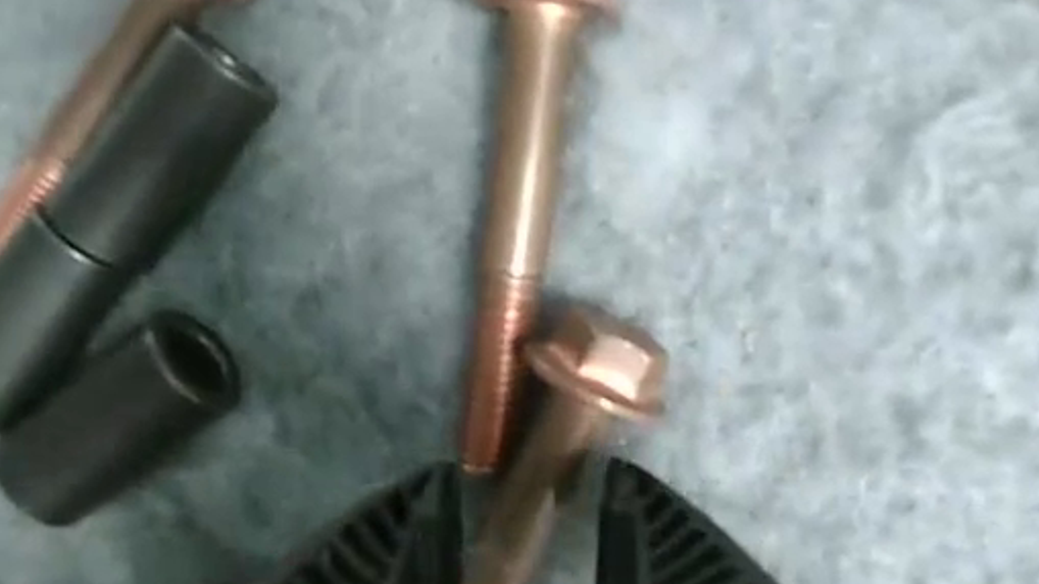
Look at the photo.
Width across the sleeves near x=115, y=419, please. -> 18 mm
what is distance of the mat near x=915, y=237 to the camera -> 118 mm
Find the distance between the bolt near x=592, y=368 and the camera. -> 117 mm
